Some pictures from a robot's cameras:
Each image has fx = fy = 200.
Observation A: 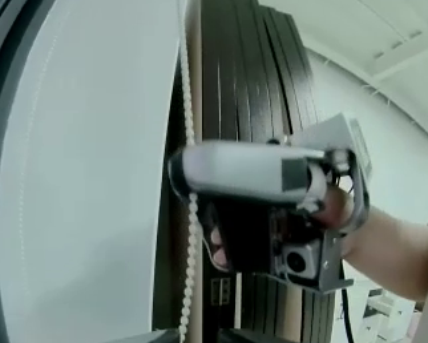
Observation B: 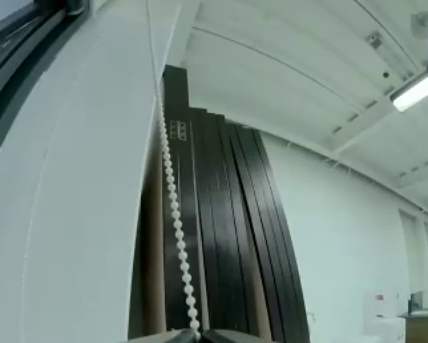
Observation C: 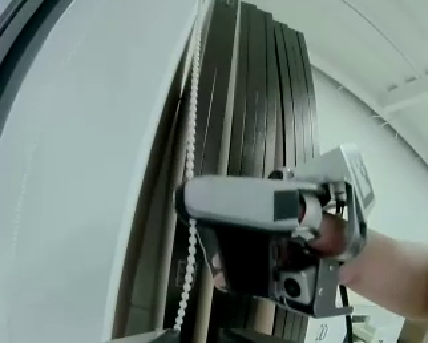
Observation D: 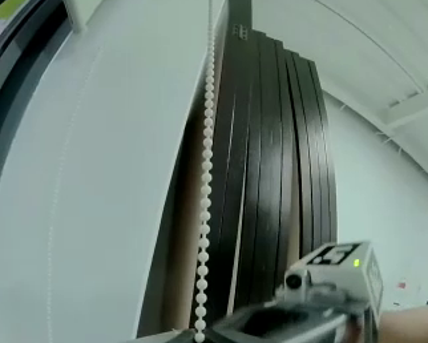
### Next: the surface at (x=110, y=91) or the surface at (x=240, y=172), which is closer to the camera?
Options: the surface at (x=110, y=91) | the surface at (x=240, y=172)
the surface at (x=110, y=91)

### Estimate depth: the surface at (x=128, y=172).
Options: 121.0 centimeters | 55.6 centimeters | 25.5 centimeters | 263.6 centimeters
25.5 centimeters

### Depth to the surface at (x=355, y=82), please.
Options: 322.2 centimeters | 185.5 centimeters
185.5 centimeters

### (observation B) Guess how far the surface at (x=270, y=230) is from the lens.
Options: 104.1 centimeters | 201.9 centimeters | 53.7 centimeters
53.7 centimeters

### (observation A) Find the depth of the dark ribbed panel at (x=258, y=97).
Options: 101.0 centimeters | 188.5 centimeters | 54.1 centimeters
54.1 centimeters

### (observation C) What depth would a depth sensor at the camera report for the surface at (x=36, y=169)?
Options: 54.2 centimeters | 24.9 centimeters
24.9 centimeters

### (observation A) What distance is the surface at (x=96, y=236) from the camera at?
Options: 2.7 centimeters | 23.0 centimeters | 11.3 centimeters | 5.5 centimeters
23.0 centimeters

